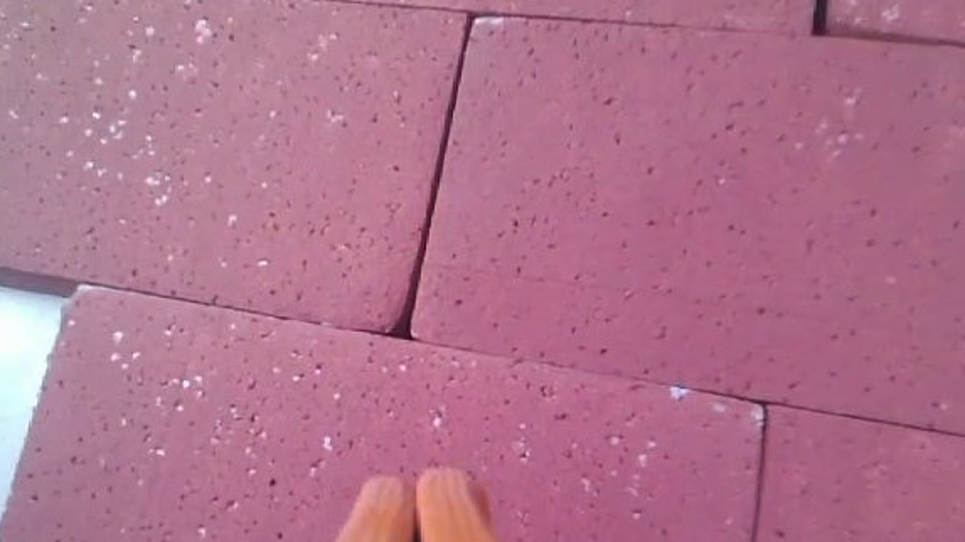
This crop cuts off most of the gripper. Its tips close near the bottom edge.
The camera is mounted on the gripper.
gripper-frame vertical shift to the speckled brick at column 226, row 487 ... Down 75 millimeters.
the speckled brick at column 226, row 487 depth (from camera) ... 272 millimeters.
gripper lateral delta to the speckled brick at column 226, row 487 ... Left 62 millimeters.
